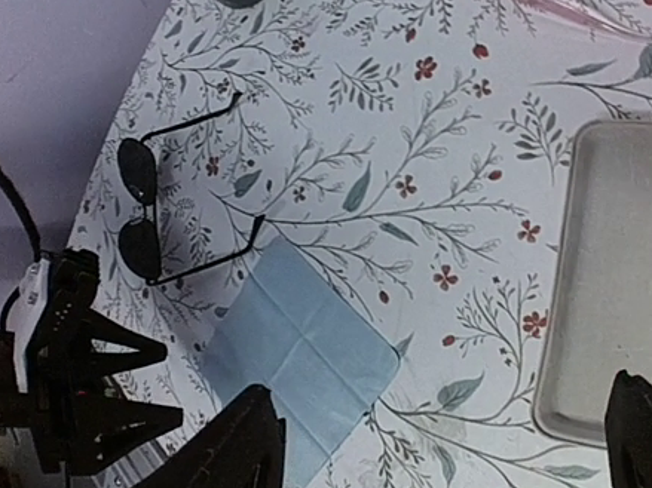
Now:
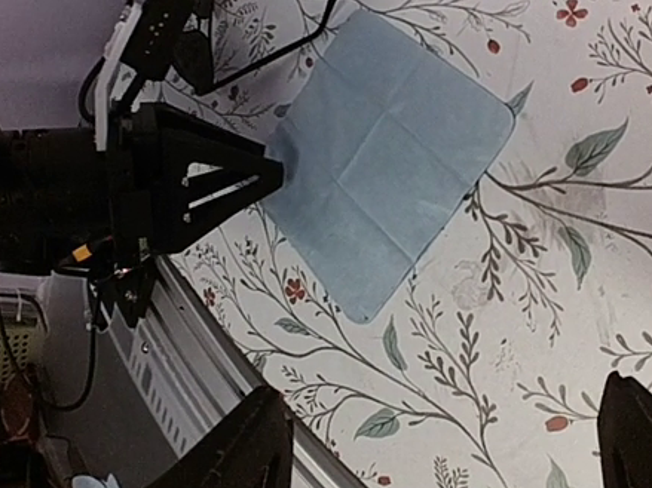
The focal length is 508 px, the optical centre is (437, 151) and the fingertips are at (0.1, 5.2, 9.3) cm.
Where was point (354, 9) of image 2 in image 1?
[274, 235]
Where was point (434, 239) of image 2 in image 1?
[343, 441]
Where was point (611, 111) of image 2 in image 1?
[471, 365]
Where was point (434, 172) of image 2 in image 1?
[341, 392]
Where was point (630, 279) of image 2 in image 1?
[484, 486]
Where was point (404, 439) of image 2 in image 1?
out of view
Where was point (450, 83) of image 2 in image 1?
[351, 323]
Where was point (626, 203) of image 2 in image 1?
[481, 434]
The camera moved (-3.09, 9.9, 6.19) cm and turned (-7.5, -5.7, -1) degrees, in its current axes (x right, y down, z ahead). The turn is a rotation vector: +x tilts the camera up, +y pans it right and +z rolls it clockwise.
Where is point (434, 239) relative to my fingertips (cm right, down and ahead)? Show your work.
Same point in image 1: (343, 441)
Lens distortion: too large to triangulate
Estimated depth ≈ 24.1 cm
Right of the camera = (x - centre x) * depth / focal length = (434 - 437) * 24.1 / 508 = -0.1 cm
Down from the camera = (y - centre y) * depth / focal length = (239 - 151) * 24.1 / 508 = 4.2 cm
Offset = (right, down, depth) - fingertips = (-0.1, 4.2, 24.1) - (0.1, 5.2, 9.3) = (-0.2, -1.0, 14.8) cm
Between the fingers? no
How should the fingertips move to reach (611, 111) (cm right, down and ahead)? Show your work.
Same point in image 1: (471, 365)
Lens distortion: too large to triangulate
Estimated depth ≈ 20.7 cm
Right of the camera ≈ 7.4 cm
Down from the camera ≈ -1.7 cm
Offset = (right, down, depth) - fingertips = (7.4, -1.7, 20.7) - (0.1, 5.2, 9.3) = (7.3, -6.9, 11.4) cm
Between the fingers? no
